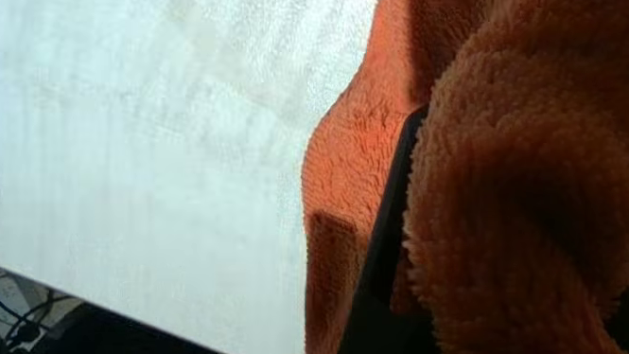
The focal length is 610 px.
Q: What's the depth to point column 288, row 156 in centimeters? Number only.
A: 20
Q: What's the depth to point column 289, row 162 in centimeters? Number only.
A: 20
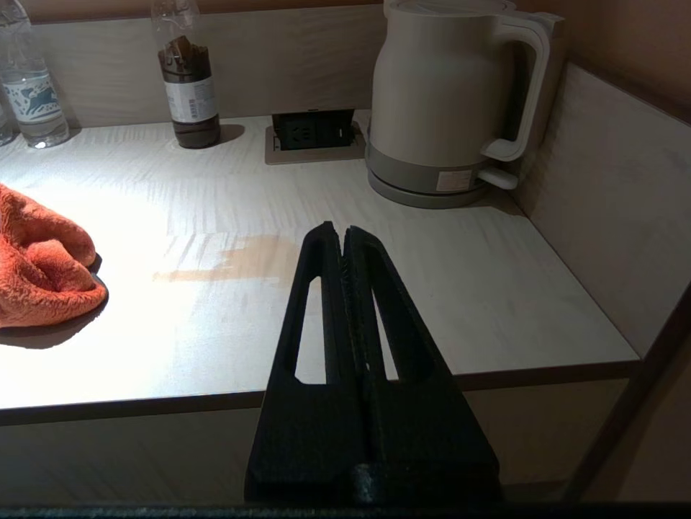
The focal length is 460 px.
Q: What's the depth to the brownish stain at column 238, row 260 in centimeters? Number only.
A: 44
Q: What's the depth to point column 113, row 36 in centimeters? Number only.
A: 63
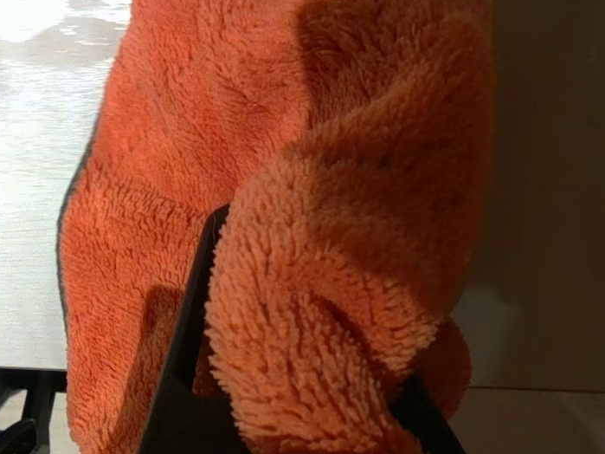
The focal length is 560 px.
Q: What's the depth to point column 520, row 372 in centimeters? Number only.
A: 19
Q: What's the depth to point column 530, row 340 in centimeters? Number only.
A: 18
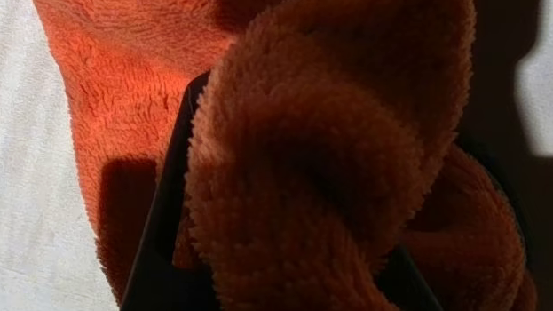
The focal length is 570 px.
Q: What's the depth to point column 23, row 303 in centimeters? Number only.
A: 18
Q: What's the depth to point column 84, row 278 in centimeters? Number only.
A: 17
